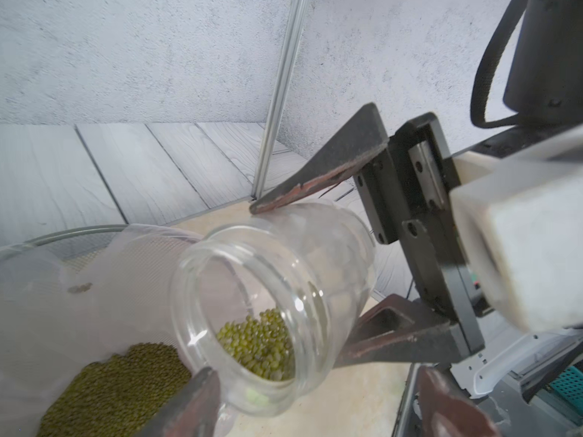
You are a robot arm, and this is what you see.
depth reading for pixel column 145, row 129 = 578 mm
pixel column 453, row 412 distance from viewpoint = 67 mm
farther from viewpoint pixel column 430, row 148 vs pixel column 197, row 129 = pixel column 197, row 129
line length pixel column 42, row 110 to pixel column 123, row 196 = 186 mm
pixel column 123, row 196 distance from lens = 591 mm
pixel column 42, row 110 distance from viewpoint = 452 mm
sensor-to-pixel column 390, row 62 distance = 615 mm
